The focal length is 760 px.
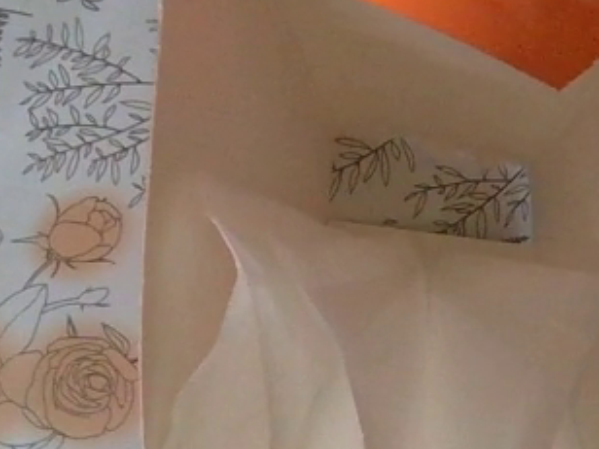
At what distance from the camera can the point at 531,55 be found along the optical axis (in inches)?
3.31

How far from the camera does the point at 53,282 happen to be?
0.661 ft

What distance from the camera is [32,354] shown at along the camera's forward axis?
0.199 metres

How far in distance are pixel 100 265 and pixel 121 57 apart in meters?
0.056

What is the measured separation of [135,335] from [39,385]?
0.027m

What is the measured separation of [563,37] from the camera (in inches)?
3.14

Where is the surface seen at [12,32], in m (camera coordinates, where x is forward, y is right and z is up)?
(0.209, -0.075, 0.051)

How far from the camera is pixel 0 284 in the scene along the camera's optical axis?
7.93 inches

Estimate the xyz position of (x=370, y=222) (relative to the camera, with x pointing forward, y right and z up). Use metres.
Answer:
(0.203, 0.019, 0.000)

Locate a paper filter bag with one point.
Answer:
(461,383)

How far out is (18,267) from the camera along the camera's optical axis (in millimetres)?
202

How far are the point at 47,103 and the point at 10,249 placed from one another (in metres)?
0.039

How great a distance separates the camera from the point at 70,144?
205 millimetres

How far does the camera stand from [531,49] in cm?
8.4
